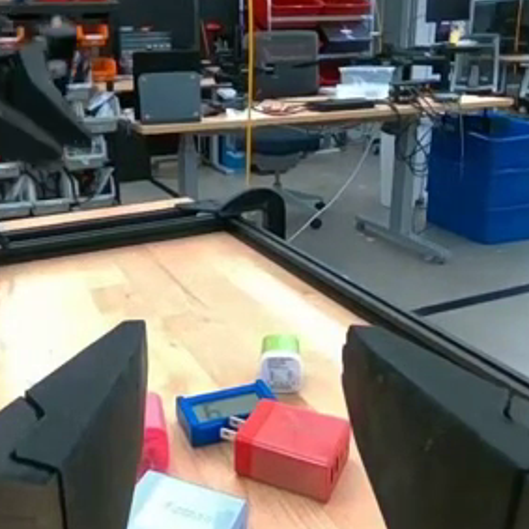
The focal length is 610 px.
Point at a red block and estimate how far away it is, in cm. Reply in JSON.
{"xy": [294, 443], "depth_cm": 33.3}
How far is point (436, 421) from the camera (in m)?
0.07
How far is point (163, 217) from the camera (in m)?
0.79
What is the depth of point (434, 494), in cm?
7.4
